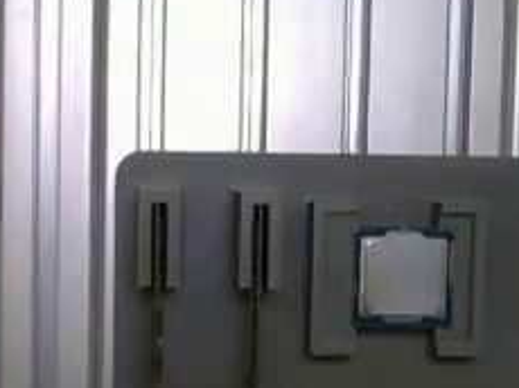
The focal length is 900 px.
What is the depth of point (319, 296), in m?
0.329
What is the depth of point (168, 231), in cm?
32.7
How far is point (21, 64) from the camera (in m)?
0.338
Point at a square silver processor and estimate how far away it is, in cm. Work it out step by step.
Pixel: (405, 267)
Edges: (403, 231), (403, 323)
Apparent size = 323 - 231 = 92 px
Real size ≈ 3.4 cm
Depth = focal length × real size / apparent size = 900 × 3.4 / 92 = 33.3 cm
